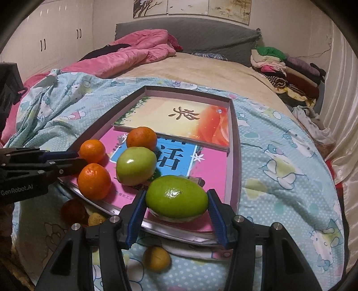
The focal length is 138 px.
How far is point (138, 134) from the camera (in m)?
0.165
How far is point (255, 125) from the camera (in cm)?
26.9
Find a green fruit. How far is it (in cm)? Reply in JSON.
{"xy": [176, 196], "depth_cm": 9.8}
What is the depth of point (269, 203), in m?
0.146
